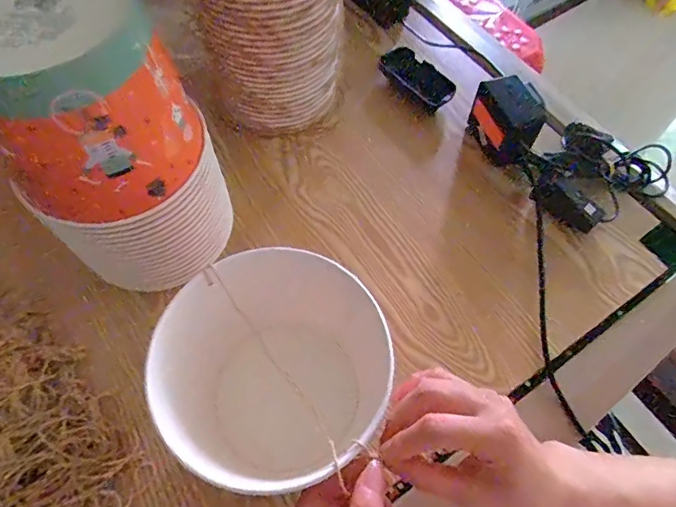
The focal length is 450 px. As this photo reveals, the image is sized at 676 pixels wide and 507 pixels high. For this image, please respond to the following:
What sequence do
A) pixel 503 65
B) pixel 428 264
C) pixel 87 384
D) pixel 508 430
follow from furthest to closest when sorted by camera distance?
pixel 503 65 > pixel 428 264 > pixel 87 384 > pixel 508 430

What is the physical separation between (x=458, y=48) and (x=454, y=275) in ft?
1.153

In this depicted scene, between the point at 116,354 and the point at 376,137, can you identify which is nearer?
the point at 116,354

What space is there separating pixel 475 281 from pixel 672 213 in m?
0.268

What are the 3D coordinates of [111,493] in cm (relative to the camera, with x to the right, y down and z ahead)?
(-18.5, 19.7, 37.2)

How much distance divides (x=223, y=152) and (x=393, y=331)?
0.298m

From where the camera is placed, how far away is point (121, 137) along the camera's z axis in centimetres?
31.3

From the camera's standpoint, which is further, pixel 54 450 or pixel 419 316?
pixel 419 316

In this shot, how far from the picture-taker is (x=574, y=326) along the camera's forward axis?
47.2cm

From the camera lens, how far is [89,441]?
37.9 cm

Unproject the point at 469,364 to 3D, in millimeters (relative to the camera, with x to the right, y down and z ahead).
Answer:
(128, 108, 440)

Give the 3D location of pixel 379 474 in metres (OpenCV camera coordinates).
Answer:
(0.025, 0.132, 0.272)

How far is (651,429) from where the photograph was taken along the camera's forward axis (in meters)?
0.787

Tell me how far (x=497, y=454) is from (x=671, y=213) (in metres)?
0.443

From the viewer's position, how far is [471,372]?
437 mm

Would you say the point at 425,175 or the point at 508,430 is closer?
the point at 508,430

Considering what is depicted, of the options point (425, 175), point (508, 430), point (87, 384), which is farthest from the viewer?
point (425, 175)

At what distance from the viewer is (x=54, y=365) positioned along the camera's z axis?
0.410 m

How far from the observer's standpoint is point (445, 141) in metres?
0.577

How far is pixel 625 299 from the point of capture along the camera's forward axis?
0.472 meters

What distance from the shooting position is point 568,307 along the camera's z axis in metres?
0.479

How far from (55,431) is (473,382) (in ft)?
1.204

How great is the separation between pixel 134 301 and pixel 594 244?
0.498m
